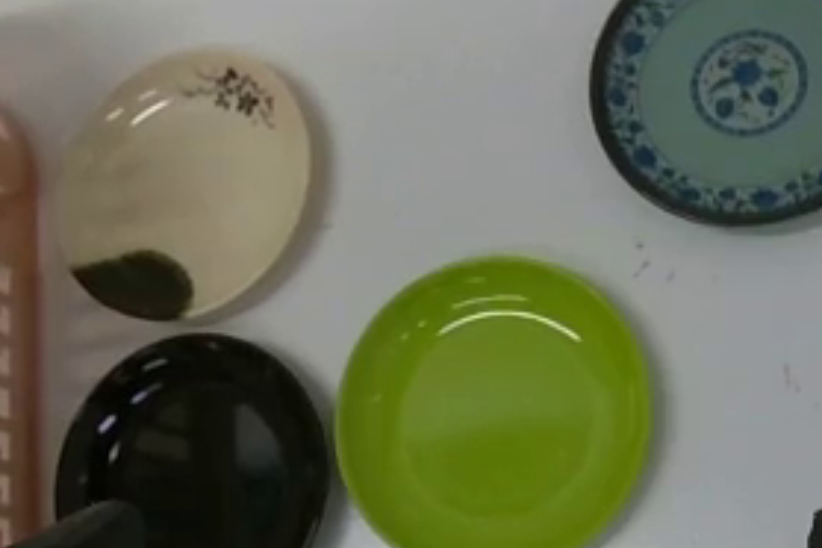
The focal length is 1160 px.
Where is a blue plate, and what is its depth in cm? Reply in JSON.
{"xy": [755, 83], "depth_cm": 54.8}
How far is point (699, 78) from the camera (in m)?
0.556
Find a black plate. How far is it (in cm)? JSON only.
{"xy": [198, 434], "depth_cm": 58.2}
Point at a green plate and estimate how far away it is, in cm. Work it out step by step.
Position in the image: (499, 390)
Opposite edges: (337, 416), (649, 416)
Apparent size = 649 - 337 = 312 px
Real size ≈ 15.0 cm
Depth = focal length * real size / apparent size = 1160 * 15.0 / 312 = 55.8 cm
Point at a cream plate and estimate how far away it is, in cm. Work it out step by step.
Position in the image: (184, 184)
Opposite edges: (84, 287), (286, 85)
Apparent size = sqrt((286 - 84)^2 + (287 - 85)^2) = 286 px
Real size ≈ 15.2 cm
Depth = focal length * real size / apparent size = 1160 * 15.2 / 286 = 61.7 cm
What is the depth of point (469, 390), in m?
0.552
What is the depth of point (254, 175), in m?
0.614
